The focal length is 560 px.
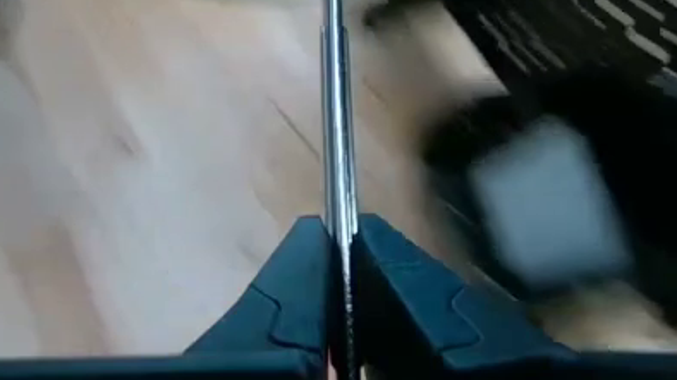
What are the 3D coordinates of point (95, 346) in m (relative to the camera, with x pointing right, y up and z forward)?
(-0.115, -0.074, 0.258)

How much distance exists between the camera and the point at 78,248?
0.282 meters

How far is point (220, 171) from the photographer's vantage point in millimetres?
323

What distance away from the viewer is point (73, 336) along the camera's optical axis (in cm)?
25.9

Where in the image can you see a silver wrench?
(327, 57)

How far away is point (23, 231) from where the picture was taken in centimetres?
28.1

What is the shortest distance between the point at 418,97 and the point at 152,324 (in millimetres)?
224

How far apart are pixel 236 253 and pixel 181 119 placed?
0.099m

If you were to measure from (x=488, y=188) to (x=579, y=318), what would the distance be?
4.46 inches

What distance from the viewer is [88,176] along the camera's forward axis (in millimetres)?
306

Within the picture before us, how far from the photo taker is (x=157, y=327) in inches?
10.55

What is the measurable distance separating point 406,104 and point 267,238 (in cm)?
14.0

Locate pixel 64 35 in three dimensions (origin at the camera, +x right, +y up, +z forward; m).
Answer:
(-0.190, 0.107, 0.361)

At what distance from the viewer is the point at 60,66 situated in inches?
13.61

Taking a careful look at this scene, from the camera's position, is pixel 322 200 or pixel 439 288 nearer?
pixel 439 288

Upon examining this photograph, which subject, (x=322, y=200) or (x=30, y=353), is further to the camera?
(x=322, y=200)

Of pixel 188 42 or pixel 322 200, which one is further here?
pixel 188 42

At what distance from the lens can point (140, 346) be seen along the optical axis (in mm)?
262
